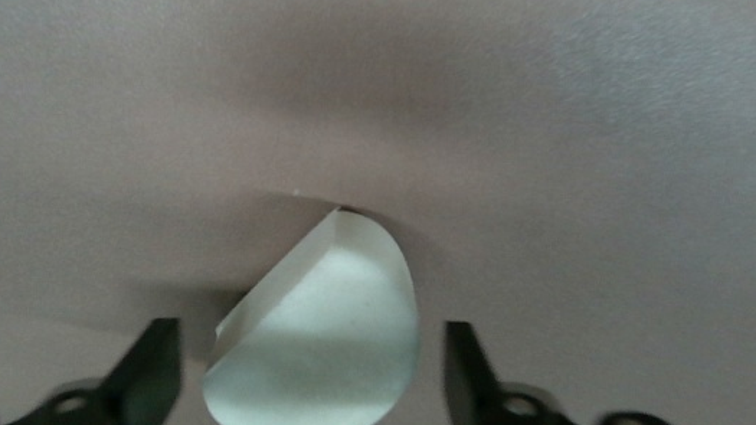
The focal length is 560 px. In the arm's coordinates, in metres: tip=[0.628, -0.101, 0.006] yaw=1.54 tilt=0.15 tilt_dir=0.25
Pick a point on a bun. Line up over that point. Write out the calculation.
Bun: pixel (313, 356)
Where the gripper would land: (310, 362)
Offset right in the picture ≈ 0.002 m
Offset up in the picture ≈ 0.015 m
Picture right, in the arm's axes = (cos(yaw), sin(yaw)) = (cos(1.54), sin(1.54)) = (0.031, 1.000)
Picture up, in the arm's axes = (-sin(yaw), cos(yaw)) = (-1.000, 0.031)
Move = offset right × picture right + offset up × picture up = 0.002 × (0.031, 1.000) + 0.015 × (-1.000, 0.031) = (-0.015, 0.002) m
New position = tip + move = (0.628, -0.101) + (-0.015, 0.002) = (0.613, -0.099) m
Length of the move = √((-0.015)² + 0.002²) = 0.015 m
Lined up already (within 0.02 m)? 0.015 < 0.02, so yes
